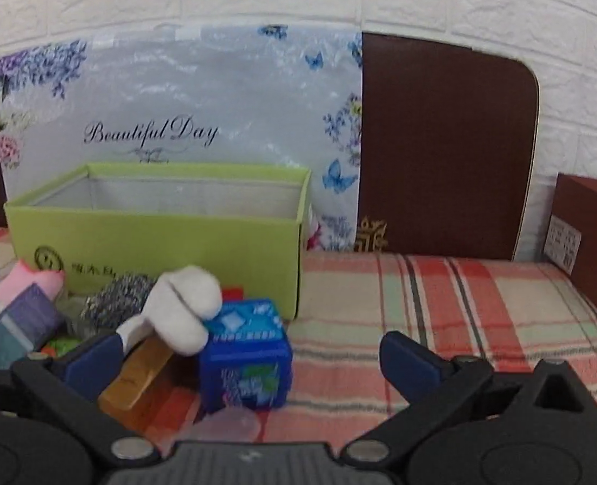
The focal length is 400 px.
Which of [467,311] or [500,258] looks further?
[500,258]

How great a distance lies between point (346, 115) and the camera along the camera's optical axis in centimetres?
40.9

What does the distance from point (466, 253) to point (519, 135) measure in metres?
0.15

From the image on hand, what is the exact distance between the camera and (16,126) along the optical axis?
0.42m

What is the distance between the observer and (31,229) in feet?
1.01

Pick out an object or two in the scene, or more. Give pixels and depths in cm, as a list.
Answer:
- orange-brown bar [138,377]: 21.7 cm
- steel scourer [119,299]: 24.6 cm
- blue pack [249,356]: 21.7 cm
- open lime-green box [157,231]: 29.6 cm
- brown headboard [443,145]: 41.3 cm

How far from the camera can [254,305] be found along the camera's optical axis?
0.841ft

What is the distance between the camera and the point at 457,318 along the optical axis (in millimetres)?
335

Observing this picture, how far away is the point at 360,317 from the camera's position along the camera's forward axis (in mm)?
339

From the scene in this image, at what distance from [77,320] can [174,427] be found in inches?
3.78

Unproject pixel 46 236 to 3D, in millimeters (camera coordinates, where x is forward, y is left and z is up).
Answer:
(308, 224, 5)

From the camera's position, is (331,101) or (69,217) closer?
(69,217)

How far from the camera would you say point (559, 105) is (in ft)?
1.32

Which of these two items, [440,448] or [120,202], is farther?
[120,202]

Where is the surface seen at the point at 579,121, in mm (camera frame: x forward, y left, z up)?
(406, -366, 150)

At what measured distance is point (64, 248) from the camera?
0.31 meters

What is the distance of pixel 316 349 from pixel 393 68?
0.29 m

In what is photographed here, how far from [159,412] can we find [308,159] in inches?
11.75
